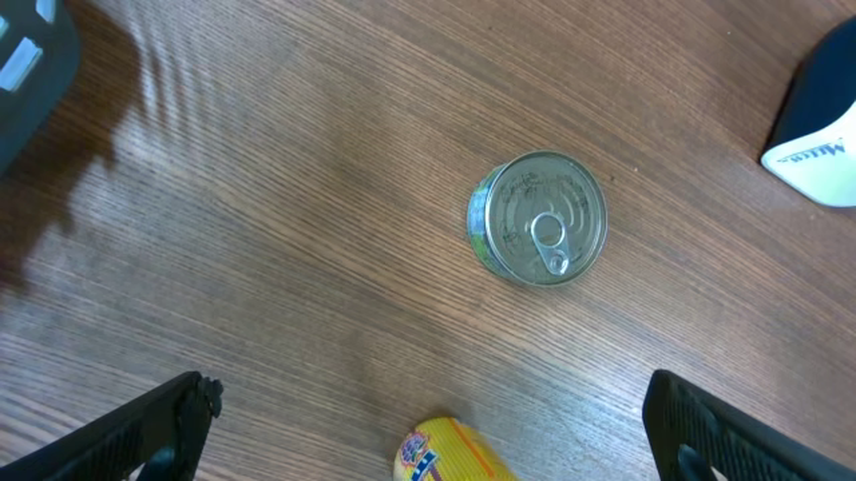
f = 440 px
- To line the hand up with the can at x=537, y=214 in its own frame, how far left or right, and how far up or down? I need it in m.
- Right by 0.061 meters and down by 0.021 meters
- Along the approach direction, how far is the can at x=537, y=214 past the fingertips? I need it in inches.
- 6.0 inches
